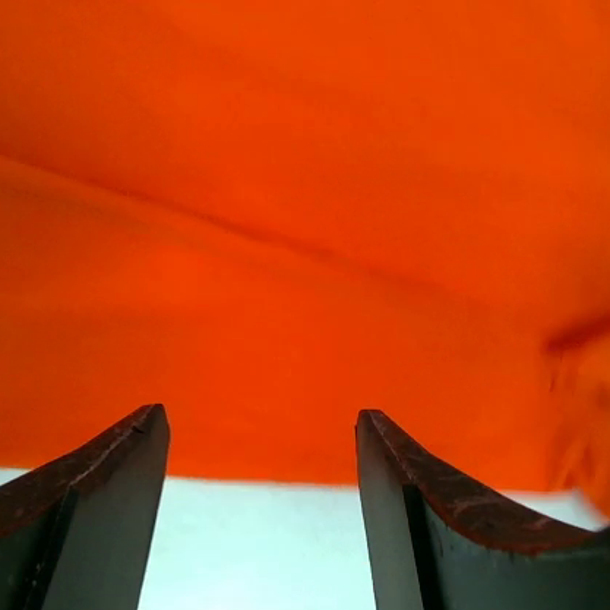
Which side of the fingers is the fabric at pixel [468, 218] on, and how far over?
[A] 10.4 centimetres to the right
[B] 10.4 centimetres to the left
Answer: [A] 10.4 centimetres to the right
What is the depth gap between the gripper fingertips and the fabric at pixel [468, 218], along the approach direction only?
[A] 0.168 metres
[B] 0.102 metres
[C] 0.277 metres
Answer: [A] 0.168 metres
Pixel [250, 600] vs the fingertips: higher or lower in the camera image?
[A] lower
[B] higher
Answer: [A] lower
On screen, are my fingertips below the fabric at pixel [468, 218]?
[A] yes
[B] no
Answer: [A] yes
